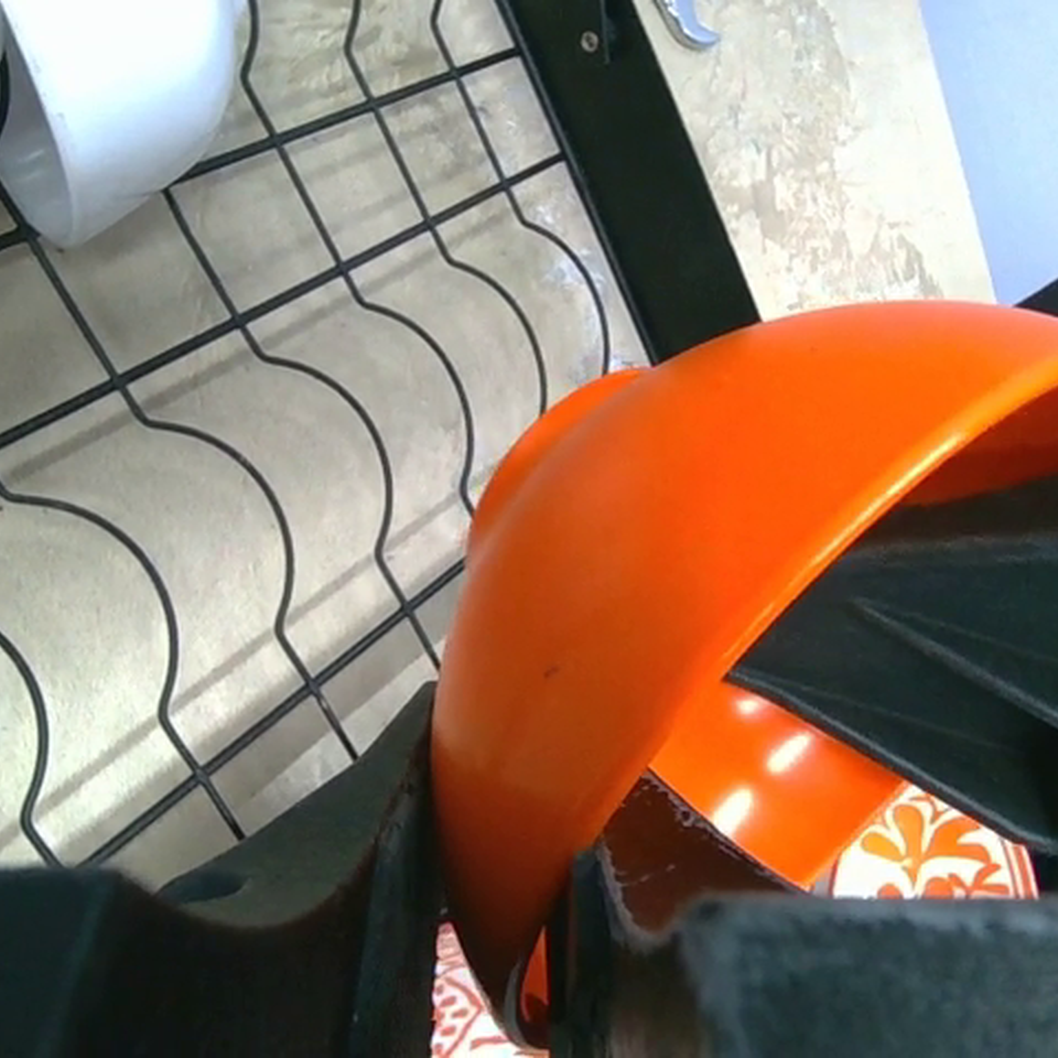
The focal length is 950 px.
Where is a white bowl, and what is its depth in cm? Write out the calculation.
Pixel: (120, 65)
Endpoints: (5, 123), (219, 123)
Apparent size = 219 - 5 = 214 px
Actual size ≈ 3.7 cm
Distance = focal length · actual size / apparent size = 950 · 3.7 / 214 = 16.4 cm
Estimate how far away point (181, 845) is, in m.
0.247
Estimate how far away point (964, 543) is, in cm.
12.7
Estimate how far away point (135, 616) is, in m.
0.243
